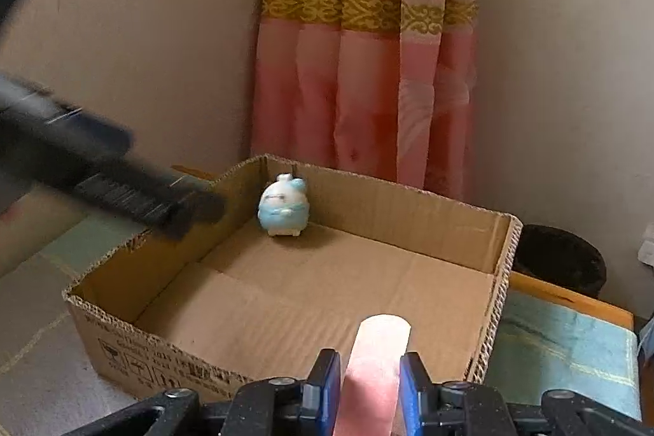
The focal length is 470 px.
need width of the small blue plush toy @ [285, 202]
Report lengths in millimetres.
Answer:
46 mm
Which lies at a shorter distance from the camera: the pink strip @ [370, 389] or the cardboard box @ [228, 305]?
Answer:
The pink strip
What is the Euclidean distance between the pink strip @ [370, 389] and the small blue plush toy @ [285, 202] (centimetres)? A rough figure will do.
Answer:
31 cm
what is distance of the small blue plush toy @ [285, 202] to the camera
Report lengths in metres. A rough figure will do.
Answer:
0.42 m
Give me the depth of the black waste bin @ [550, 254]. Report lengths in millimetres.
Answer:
1113 mm
